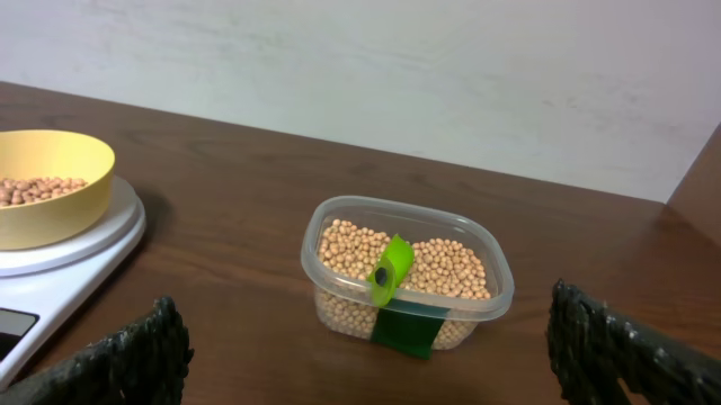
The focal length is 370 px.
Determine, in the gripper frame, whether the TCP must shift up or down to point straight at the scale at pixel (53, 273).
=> It's down in the gripper's frame.
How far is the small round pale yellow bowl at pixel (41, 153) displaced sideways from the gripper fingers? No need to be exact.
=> Best guess: 11 inches to the left.
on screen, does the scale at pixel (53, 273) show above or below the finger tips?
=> The scale at pixel (53, 273) appears above the finger tips in the shot.
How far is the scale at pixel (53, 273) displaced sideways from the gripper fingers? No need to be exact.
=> Best guess: 9 inches to the left.
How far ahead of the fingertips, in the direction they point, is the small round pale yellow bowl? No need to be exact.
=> 9 inches more.
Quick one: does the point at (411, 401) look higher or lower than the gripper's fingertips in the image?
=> The point at (411, 401) is lower in the image.
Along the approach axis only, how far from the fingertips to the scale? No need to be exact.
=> 6 inches in the pointing direction.
